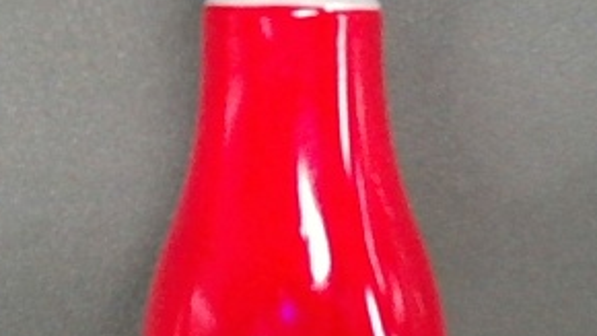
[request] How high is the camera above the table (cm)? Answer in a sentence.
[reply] The camera is at 14.6 cm.
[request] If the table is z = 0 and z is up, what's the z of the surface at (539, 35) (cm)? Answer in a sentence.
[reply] Its height is 0.0 cm.
